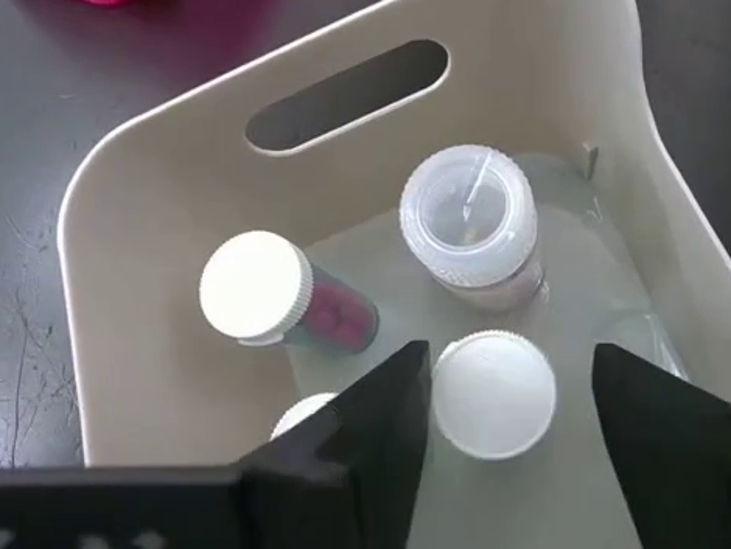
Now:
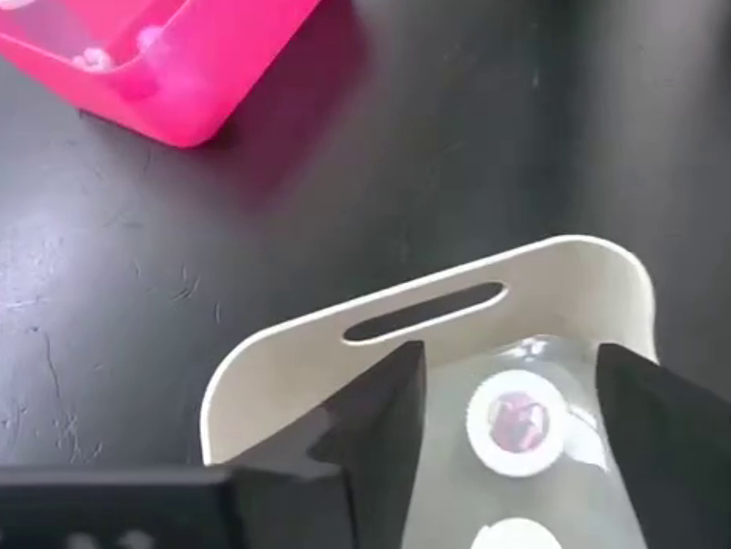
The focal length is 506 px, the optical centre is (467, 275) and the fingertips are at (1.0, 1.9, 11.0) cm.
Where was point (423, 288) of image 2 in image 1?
[329, 44]
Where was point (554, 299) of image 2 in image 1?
[523, 82]
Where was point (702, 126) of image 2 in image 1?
out of view
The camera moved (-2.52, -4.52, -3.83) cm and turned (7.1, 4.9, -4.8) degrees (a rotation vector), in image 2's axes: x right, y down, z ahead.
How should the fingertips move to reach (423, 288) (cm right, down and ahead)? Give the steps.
Match in image 1: (329, 44)
Lens distortion: small
With the camera's turn undone = (329, 44) rotated by (-7.1, -4.9, 4.8) degrees = (306, 99)
Shift in y = 99 - 288 = -189 px
Pixels from centre = 99 - 275 = -176 px
Depth = (focal length · move down - pixels from centre · move ahead) / shift = (506 · (-4.52) - (-176) · (-3.83)) / (-189) = (-2287.12 - 674.08) / (-189) = -2961.2 / (-189) = 15.7 cm
Right of the camera = (x - centre x) · depth / focal length = (423 - 467) · 15.7 / 506 = -1.4 cm
Down from the camera = (y - centre y) · depth / focal length = (288 - 275) · 15.7 / 506 = 0.4 cm
Offset = (right, down, depth) - fingertips = (-1.4, 0.4, 15.7) - (1.0, 1.9, 11.0) = (-2.4, -1.5, 4.7) cm
Between the fingers? no
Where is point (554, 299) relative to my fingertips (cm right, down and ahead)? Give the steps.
Match in image 1: (523, 82)
Lens distortion: small
With the camera's turn undone = (523, 82) rotated by (-7.1, -4.9, 4.8) degrees = (491, 155)
Shift in y = 155 - 299 = -144 px
Pixels from centre = 155 - 275 = -120 px
Depth = (focal length · move down - pixels from centre · move ahead) / shift = (506 · (-4.52) - (-120) · (-3.83)) / (-144) = (-2287.12 - 459.6) / (-144) = -2746.72 / (-144) = 19.1 cm
Right of the camera = (x - centre x) · depth / focal length = (554 - 467) · 19.1 / 506 = 3.3 cm
Down from the camera = (y - centre y) · depth / focal length = (299 - 275) · 19.1 / 506 = 0.9 cm
Offset = (right, down, depth) - fingertips = (3.3, 0.9, 19.1) - (1.0, 1.9, 11.0) = (2.3, -1.0, 8.1) cm
Between the fingers? no
